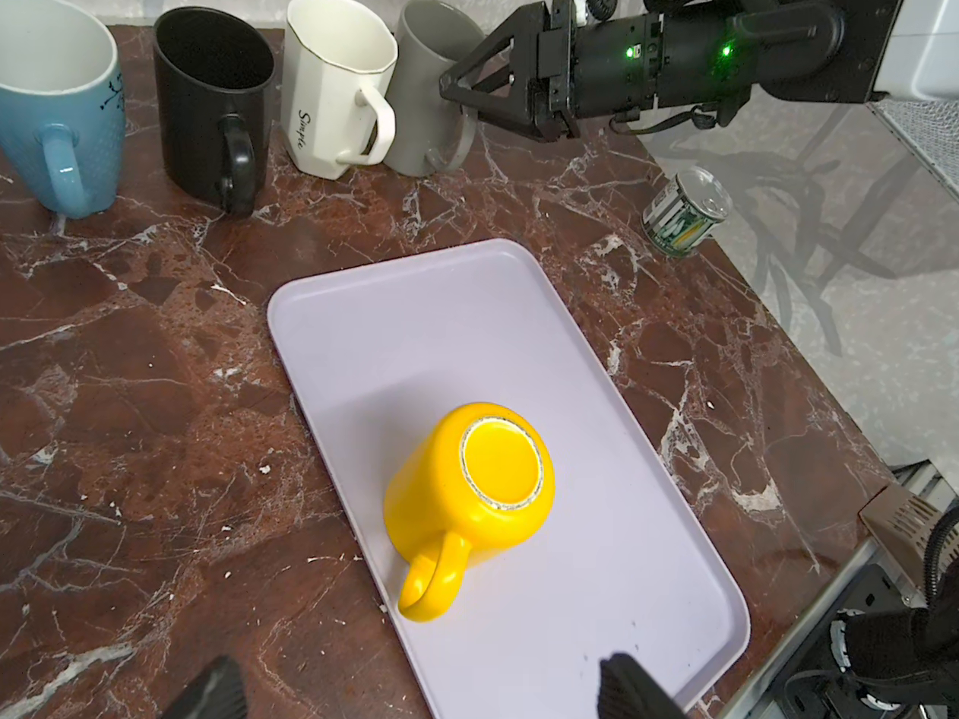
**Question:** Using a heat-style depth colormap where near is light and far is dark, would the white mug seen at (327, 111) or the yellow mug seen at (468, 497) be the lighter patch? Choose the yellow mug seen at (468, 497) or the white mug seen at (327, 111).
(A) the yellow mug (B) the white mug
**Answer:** A

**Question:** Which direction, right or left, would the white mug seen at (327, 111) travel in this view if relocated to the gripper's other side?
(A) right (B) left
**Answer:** A

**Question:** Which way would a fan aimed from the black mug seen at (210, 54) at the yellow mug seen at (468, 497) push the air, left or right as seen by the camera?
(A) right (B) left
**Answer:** A

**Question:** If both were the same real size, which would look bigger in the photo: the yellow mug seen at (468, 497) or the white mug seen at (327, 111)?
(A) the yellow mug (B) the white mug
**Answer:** A

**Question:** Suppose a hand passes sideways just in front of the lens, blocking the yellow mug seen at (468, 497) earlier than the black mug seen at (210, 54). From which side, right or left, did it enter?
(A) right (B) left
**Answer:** A

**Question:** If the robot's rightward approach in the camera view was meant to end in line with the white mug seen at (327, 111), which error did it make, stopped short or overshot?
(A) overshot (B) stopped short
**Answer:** A

